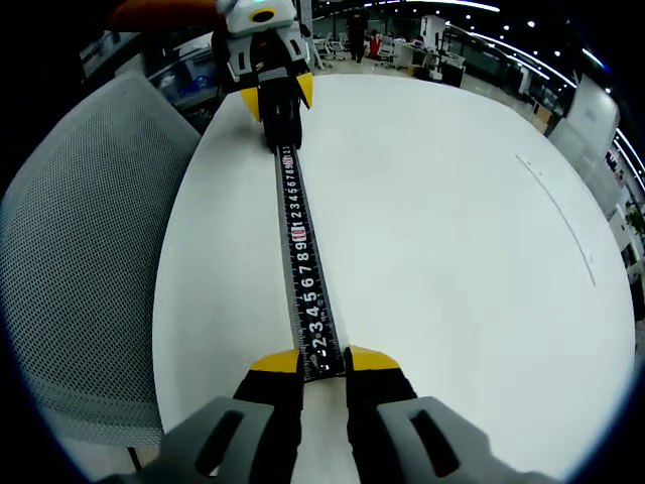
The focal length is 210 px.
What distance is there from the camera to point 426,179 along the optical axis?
0.687 ft

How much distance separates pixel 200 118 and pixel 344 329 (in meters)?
1.70

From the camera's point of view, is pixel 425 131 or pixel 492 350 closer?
pixel 492 350

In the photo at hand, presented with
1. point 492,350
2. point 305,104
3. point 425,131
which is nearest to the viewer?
point 492,350

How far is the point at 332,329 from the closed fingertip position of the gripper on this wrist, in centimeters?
1.6

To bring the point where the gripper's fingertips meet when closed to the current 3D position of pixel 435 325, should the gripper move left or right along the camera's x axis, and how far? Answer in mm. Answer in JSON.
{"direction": "right", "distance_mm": 76}

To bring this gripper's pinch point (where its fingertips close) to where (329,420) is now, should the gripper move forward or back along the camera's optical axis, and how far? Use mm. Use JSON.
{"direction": "back", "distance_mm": 22}

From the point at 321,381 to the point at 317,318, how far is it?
0.137ft

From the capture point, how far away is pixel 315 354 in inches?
4.37

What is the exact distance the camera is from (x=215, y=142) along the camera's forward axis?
0.893 ft

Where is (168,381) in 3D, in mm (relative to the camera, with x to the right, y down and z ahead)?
(-124, 105, 110)

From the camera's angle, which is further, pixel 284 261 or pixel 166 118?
pixel 166 118

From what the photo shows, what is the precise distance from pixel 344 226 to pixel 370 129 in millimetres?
184

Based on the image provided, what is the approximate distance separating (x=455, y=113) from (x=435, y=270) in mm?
422

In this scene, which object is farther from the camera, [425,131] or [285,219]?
[425,131]

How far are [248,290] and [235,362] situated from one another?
55mm

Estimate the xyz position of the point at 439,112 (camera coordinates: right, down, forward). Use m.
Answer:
(0.240, -0.287, 0.329)

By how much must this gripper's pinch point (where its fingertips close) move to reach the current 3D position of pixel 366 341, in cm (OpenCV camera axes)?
(2.3, -0.1, 0.5)

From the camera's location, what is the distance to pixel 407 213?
184mm

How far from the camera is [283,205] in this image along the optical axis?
0.18m

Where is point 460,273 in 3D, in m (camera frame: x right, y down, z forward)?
(0.113, 0.020, 0.152)

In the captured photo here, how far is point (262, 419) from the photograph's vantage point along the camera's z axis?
50mm

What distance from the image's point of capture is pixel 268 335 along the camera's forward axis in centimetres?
13.4

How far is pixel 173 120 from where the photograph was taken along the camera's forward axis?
0.24m

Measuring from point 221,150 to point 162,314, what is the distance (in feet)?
0.75

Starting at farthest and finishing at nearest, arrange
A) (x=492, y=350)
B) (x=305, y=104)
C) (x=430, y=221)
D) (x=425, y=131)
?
(x=425, y=131), (x=305, y=104), (x=430, y=221), (x=492, y=350)

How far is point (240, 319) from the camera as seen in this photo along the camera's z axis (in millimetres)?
140
